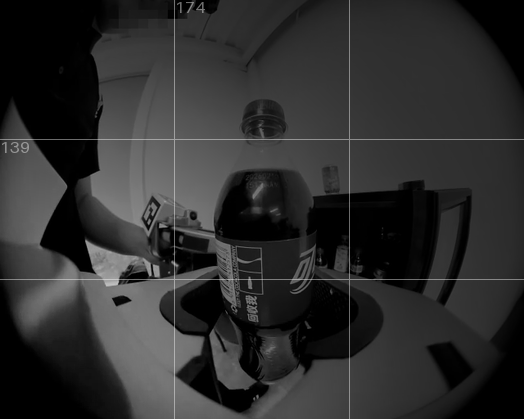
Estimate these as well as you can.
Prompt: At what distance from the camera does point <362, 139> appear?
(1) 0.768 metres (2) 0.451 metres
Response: (2) 0.451 metres

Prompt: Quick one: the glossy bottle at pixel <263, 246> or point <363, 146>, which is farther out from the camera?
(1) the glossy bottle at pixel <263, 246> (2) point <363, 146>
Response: (2) point <363, 146>

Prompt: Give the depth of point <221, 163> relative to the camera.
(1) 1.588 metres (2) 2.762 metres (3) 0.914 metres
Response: (3) 0.914 metres

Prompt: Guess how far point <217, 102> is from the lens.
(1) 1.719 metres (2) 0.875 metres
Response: (2) 0.875 metres

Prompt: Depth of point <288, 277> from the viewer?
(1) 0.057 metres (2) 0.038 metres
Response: (1) 0.057 metres

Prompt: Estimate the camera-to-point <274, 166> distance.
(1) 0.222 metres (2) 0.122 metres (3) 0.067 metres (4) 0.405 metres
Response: (3) 0.067 metres

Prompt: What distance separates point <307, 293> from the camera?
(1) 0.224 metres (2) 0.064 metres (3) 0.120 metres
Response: (2) 0.064 metres

